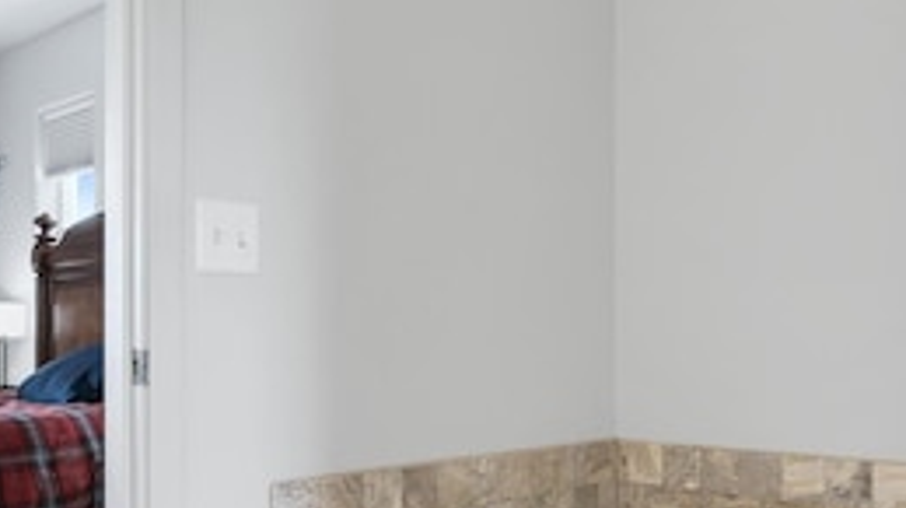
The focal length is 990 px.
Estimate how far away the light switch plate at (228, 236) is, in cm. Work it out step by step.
Edges: (227, 201), (227, 273)
Real span ~ 12.3 cm
Span in the image = 273 - 201 = 72 px
Distance from the camera = focal length * real span / span in the image = 990 * 12.3 / 72 = 169.1 cm
